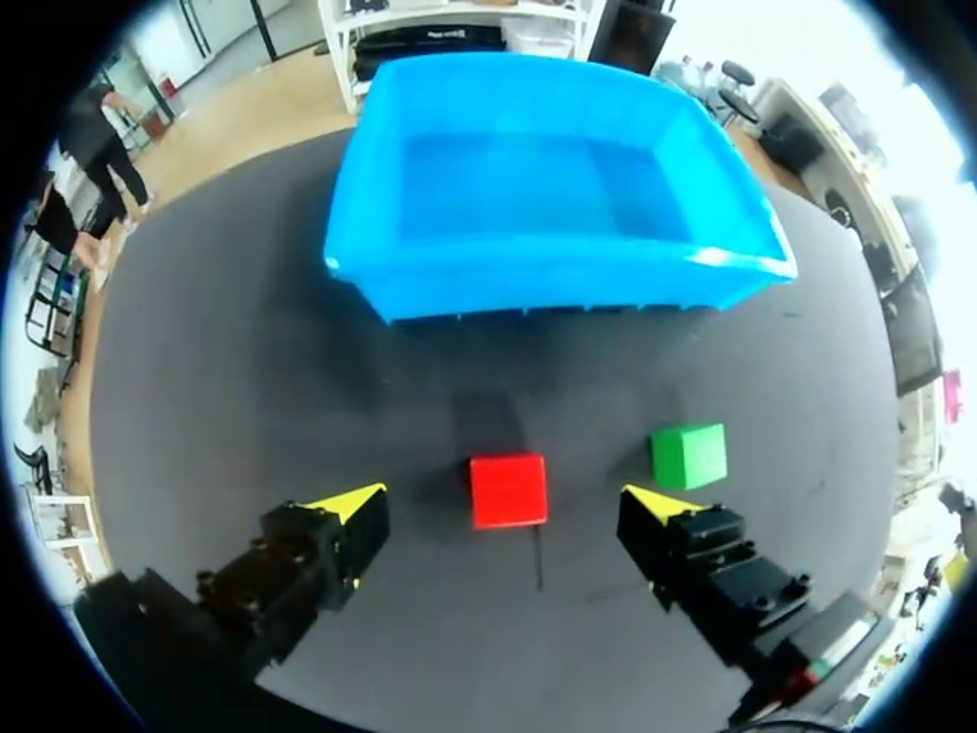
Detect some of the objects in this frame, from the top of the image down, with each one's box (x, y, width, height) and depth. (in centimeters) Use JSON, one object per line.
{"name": "blue plastic bin", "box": [324, 53, 473, 269], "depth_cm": 17.9}
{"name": "green cube", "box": [650, 423, 77, 67], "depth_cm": 13.3}
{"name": "red cube", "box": [470, 454, 78, 76], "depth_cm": 12.4}

